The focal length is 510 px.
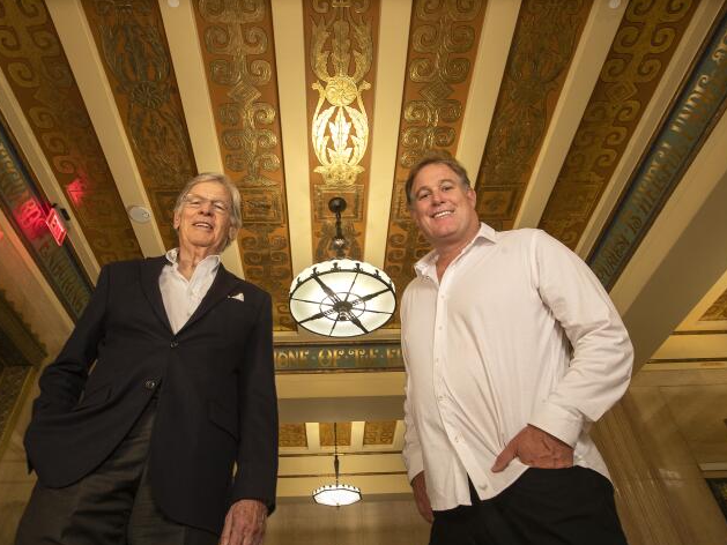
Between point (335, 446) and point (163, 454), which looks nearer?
point (163, 454)

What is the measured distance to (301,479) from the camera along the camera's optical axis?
27.6 feet

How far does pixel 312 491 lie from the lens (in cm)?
834

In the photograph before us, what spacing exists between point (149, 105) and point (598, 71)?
9.49 feet

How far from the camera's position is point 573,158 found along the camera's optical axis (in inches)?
154

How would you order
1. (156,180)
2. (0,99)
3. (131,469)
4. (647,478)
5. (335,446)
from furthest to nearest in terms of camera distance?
(335,446)
(647,478)
(156,180)
(0,99)
(131,469)

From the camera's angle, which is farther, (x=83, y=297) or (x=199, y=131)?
(x=83, y=297)

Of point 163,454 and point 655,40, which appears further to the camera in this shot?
point 655,40

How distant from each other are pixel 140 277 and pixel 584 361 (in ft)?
3.98

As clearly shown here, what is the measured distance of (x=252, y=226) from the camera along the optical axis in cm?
432

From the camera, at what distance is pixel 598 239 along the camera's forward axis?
4.57 metres

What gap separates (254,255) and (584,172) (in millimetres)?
2827

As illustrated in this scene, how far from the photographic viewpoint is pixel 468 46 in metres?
3.16

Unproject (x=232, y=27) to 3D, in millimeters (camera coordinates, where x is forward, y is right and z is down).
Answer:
(2969, -770, -1442)

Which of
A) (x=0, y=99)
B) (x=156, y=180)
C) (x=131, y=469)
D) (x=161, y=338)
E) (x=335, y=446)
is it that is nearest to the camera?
(x=131, y=469)

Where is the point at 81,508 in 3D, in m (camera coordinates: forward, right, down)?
(1.03, -0.58, 0.49)

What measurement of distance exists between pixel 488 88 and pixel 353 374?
3359 mm

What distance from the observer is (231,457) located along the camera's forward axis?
127 cm

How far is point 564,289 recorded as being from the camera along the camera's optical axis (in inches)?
52.3

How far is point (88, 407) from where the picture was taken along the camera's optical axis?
1170 mm

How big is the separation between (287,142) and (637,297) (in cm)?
312

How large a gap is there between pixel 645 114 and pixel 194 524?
3.76 metres

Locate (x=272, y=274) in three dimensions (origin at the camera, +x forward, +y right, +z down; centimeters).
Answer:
(480, -87, 2)
